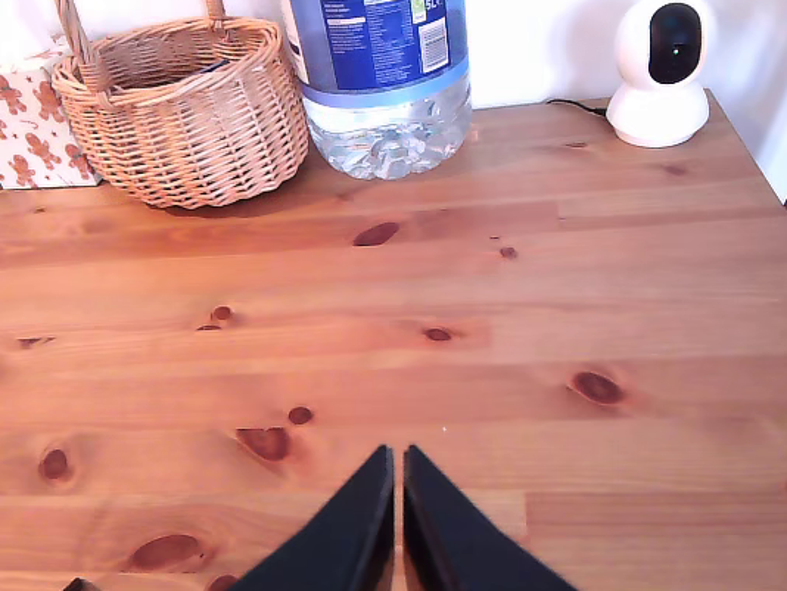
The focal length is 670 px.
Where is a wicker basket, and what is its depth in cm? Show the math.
Pixel: (180, 109)
Edges: (57, 91), (295, 81)
Size in pixels = sqrt((295 - 57)^2 + (91 - 81)^2) = 238 px
Physical size ≈ 20.4 cm
Depth = focal length * physical size / size in pixels = 670 * 20.4 / 238 = 57.4 cm
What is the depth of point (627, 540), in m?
0.32
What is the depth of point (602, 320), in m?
0.44
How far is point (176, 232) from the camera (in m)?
0.61
